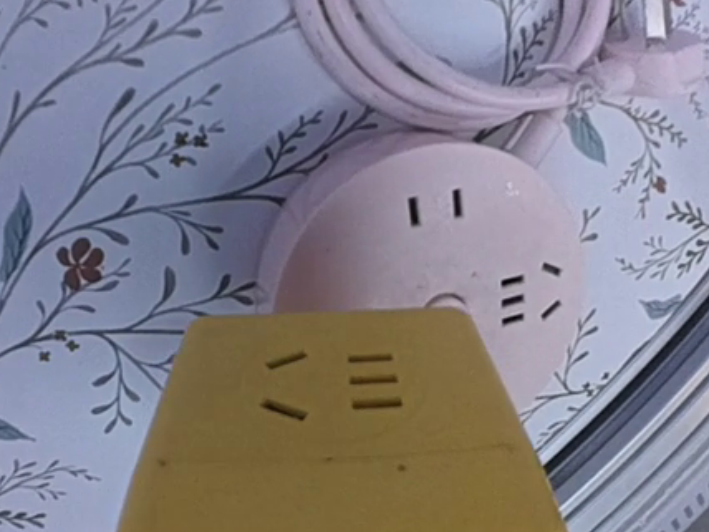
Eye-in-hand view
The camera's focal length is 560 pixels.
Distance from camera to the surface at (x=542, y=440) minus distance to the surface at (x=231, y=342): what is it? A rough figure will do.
by 0.13 m
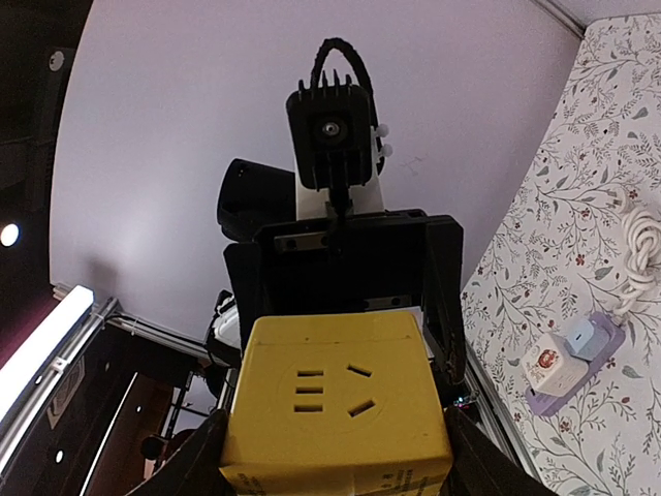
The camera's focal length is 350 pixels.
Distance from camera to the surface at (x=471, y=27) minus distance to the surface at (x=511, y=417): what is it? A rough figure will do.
by 0.10 m
